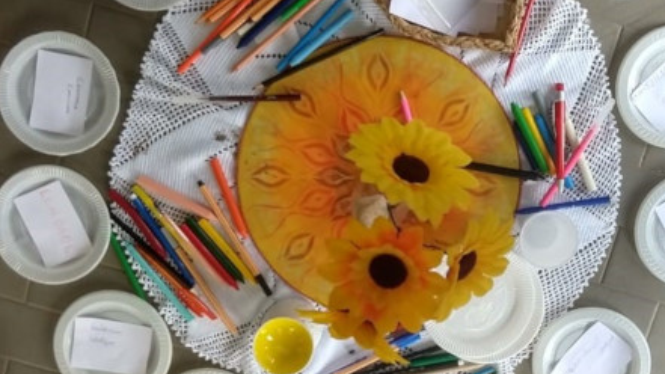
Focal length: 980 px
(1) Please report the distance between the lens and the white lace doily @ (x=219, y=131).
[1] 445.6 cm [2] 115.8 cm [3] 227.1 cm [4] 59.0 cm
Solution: [2] 115.8 cm
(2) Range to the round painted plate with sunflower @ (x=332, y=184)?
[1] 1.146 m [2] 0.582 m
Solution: [1] 1.146 m
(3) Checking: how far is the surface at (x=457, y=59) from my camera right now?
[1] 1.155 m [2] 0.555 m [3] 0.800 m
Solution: [1] 1.155 m
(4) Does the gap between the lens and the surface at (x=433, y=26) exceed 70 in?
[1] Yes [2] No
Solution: [2] No
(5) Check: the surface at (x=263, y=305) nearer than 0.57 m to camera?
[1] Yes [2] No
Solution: [2] No
